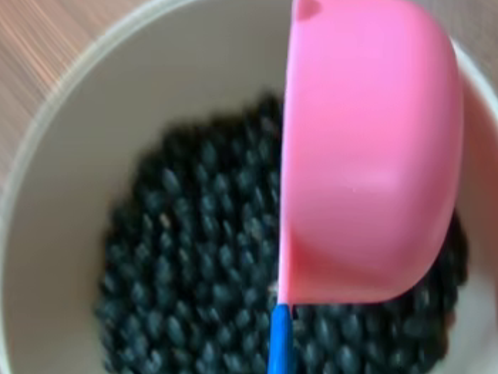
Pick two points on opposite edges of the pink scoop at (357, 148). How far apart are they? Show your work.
True span ≈ 3.7 cm
Edge pixels: (284, 146), (460, 151)
Span in pixels = √((460 - 284)² + (151 - 146)²) = 176 px
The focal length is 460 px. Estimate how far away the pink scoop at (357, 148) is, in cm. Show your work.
Distance from the camera = focal length × true span / span in pixels = 460 × 3.7 / 176 = 9.7 cm
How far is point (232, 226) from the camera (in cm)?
18.3
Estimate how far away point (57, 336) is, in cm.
17.5
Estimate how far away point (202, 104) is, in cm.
18.7
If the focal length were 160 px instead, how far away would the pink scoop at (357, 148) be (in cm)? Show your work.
Distance from the camera = focal length × true span / span in pixels = 160 × 3.7 / 176 = 3.4 cm
